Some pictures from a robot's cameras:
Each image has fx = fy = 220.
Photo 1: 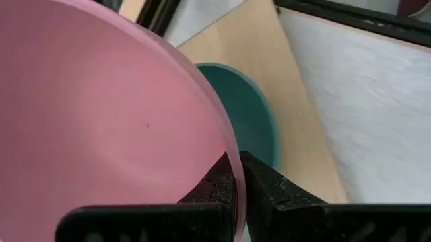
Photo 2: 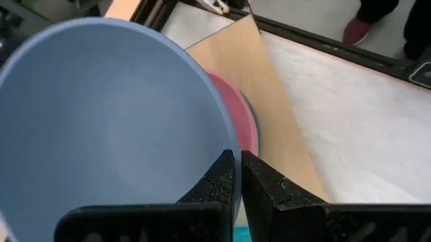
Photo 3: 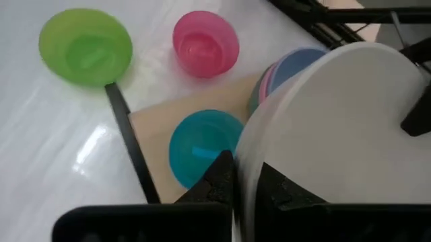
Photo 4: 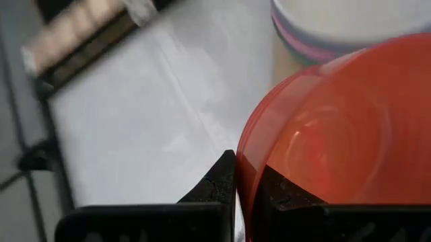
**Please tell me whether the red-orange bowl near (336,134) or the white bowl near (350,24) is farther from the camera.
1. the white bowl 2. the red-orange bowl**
1

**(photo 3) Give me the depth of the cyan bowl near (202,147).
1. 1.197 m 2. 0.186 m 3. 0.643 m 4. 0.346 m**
4

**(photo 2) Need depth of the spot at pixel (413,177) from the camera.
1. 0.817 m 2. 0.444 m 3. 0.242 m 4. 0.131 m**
3

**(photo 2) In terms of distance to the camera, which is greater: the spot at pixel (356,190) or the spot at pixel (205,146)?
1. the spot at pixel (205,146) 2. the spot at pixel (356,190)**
2

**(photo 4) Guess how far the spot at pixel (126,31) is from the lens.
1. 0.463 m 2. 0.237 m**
1

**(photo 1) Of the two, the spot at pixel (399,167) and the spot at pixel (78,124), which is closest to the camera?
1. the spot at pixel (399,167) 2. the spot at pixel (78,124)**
2

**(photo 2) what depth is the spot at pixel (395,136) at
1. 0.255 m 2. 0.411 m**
1

